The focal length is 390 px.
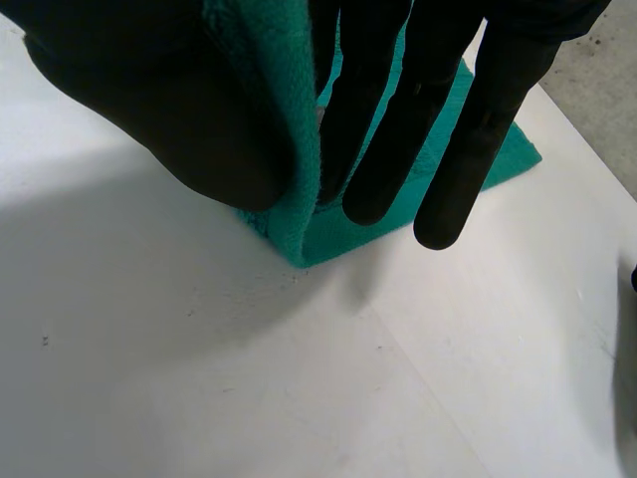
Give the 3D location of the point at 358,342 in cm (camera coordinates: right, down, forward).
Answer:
(1.6, 3.9, 14.6)

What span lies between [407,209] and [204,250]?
0.368ft

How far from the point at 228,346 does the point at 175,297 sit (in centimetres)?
2.1

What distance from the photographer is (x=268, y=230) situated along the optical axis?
5.54 inches

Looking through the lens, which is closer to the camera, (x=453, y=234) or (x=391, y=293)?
(x=453, y=234)

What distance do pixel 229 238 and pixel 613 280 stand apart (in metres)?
0.328

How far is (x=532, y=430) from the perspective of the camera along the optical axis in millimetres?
177

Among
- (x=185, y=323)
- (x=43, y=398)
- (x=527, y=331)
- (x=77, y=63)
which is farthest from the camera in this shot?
(x=527, y=331)

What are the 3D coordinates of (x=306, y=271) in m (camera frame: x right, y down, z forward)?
(-0.003, 0.013, 0.148)

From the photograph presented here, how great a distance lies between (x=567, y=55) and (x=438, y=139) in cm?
42.2

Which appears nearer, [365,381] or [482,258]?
[365,381]

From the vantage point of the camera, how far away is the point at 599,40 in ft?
1.638

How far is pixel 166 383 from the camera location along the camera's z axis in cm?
10.4

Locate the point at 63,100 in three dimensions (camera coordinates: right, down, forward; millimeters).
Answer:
(-83, -45, 129)

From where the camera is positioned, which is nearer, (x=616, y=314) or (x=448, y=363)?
(x=448, y=363)

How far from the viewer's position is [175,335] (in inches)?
4.39

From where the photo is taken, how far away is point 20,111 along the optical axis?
120 millimetres

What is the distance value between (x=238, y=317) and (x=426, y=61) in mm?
97

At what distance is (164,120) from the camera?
6.5 cm

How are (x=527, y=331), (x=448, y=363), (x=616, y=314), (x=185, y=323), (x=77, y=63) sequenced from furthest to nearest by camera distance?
(x=616, y=314) > (x=527, y=331) > (x=448, y=363) > (x=185, y=323) > (x=77, y=63)

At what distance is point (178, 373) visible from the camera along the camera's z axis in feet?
0.351

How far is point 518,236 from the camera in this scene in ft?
0.851
